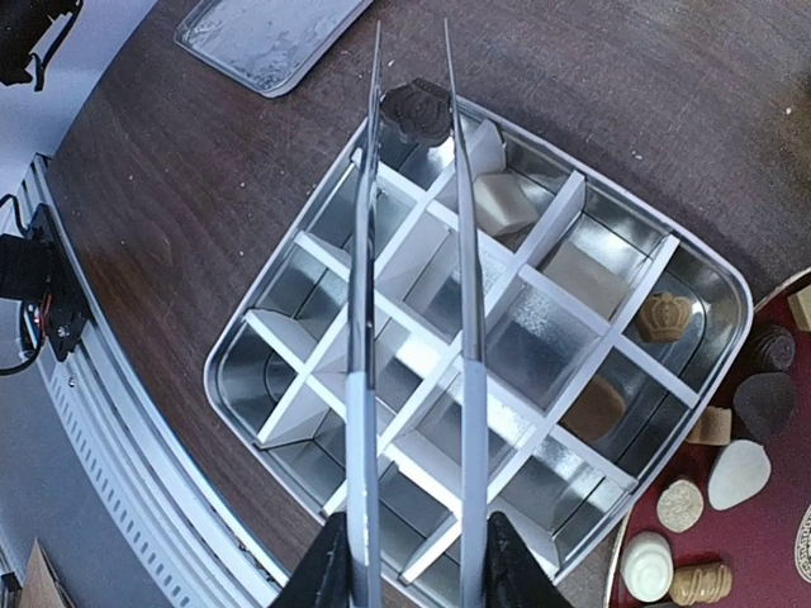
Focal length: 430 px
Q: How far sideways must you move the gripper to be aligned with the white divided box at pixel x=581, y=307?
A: Centering the tool tip on the white divided box at pixel x=581, y=307 calls for a sideways translation of 6.1 centimetres to the right.
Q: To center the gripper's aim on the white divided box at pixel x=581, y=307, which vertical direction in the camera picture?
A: Going by the hand-eye camera, the hand must shift toward the white divided box at pixel x=581, y=307 up.
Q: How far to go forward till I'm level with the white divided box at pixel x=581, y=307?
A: Only counting the approach direction, the white divided box at pixel x=581, y=307 is forward of the fingertip plane by 7.6 centimetres.
